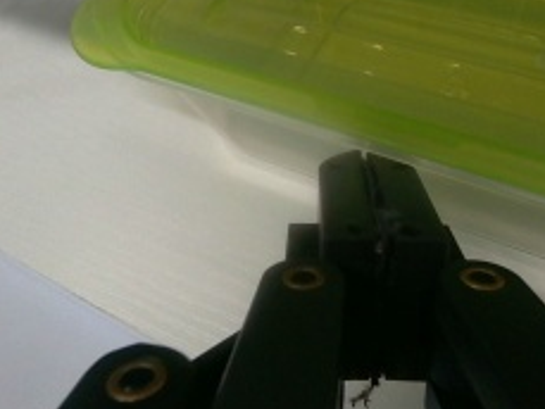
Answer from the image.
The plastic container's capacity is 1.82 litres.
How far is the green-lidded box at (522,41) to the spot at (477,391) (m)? It comes to 0.128 m.
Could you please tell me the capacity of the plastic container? The plastic container's capacity is 1.82 litres.
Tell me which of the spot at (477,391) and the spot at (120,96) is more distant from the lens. The spot at (120,96), by depth.
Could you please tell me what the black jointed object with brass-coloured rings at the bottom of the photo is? A gripper
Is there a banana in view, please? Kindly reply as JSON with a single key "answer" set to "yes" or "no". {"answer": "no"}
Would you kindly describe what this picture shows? A black gripper with its jaws closed is in front of a clear plastic container with a translucent green lid, resting on a pale surface.
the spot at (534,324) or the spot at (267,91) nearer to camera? The spot at (534,324), it seems.
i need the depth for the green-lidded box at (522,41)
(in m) About 0.150 m.
